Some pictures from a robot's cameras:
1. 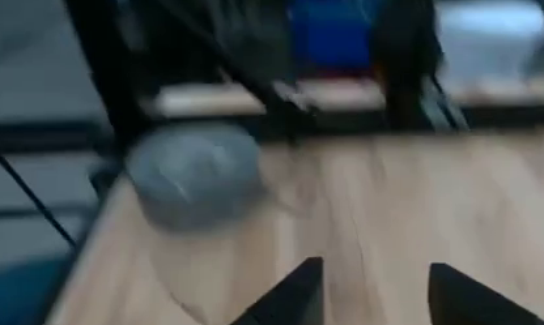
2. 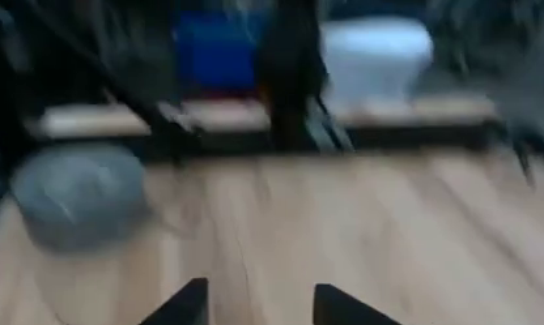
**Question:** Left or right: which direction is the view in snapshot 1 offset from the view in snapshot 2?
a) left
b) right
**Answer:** a

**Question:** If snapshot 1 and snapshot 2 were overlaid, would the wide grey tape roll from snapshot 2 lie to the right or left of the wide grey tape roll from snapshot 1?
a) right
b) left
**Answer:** b

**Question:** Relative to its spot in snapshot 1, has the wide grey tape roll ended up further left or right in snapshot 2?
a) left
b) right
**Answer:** a

